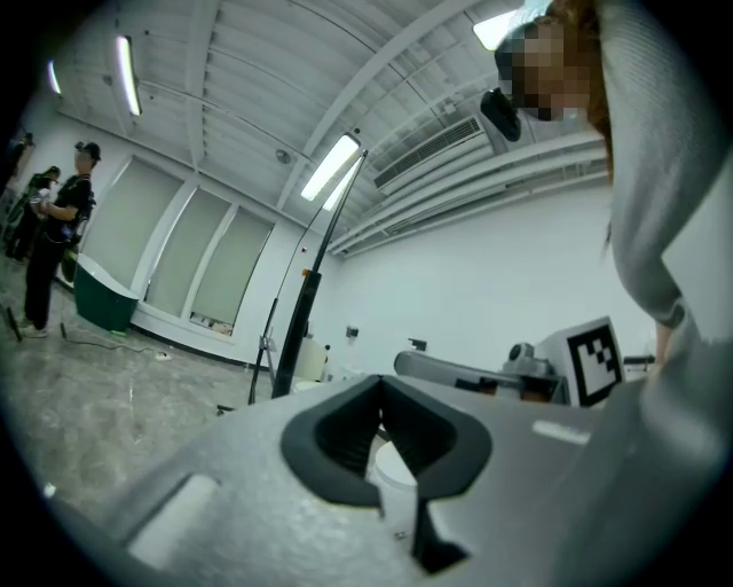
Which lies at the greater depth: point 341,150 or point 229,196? Point 229,196
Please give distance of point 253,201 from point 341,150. 2.15m
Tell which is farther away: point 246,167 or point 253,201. Point 253,201
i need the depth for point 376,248 2.83m
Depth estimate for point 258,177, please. 2.10m
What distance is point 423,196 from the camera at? 1.60m
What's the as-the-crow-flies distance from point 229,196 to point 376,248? 2.69m
